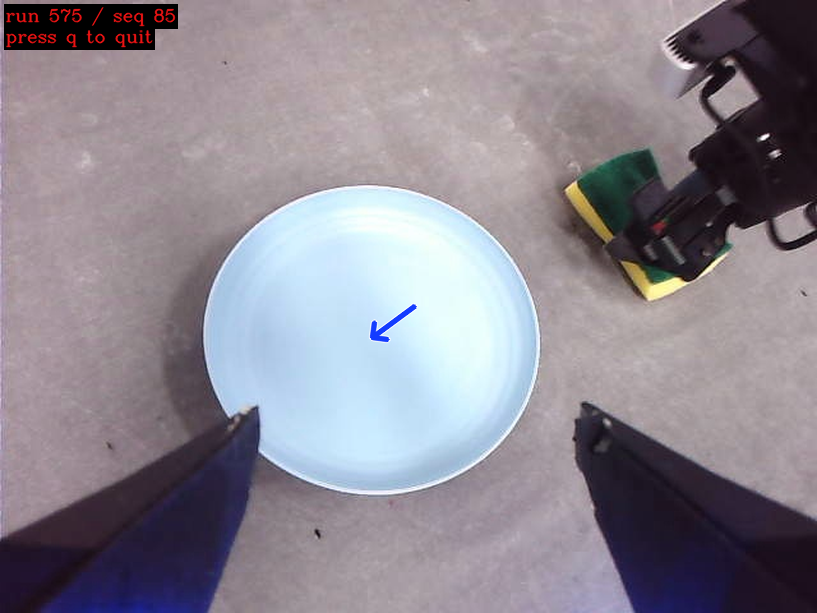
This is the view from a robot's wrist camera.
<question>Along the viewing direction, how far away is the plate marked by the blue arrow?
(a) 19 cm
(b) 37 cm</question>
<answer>b</answer>
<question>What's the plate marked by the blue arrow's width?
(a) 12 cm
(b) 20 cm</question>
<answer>b</answer>
